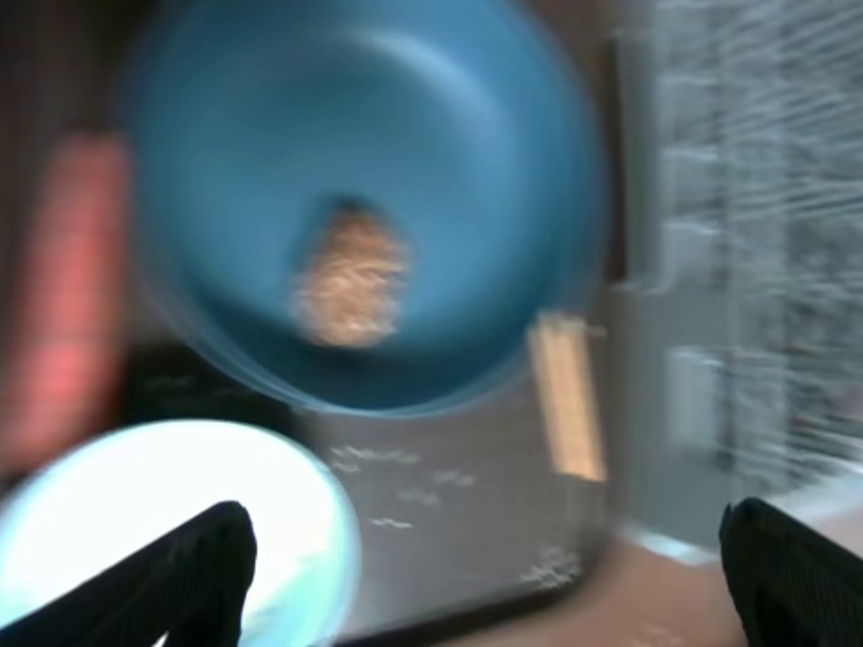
the carrot @ (69, 317) sideways correction (inches; use signs: + is right) = -6.2
the dark blue dish @ (398, 105) target offset from the gripper tips (inches; count right and up and forward as positive) = (-1.8, 1.7, 9.3)
end effector approach offset of the carrot @ (69, 317) (inches) = 4.9
